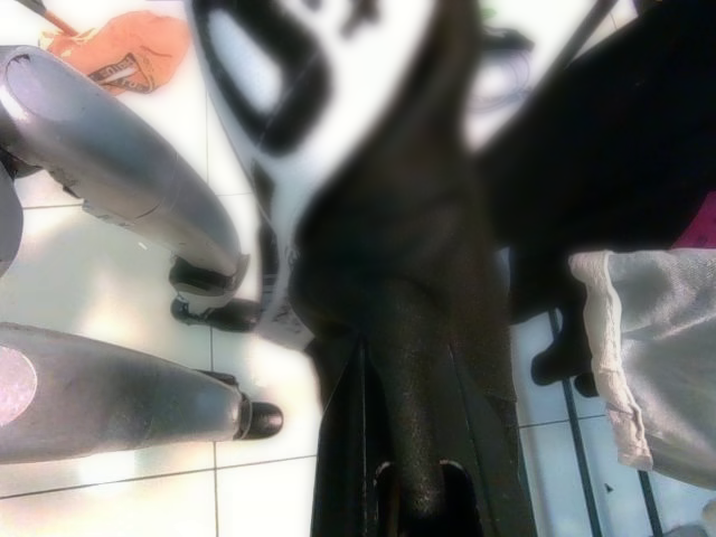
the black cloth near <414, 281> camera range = 3.0 in
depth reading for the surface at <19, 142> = 12.0 in
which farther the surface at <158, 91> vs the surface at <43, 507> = the surface at <158, 91>
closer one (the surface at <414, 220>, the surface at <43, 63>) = the surface at <414, 220>
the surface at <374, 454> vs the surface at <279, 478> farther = the surface at <279, 478>
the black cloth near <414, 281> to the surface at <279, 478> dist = 31.6 in
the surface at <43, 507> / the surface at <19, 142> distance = 27.0 in
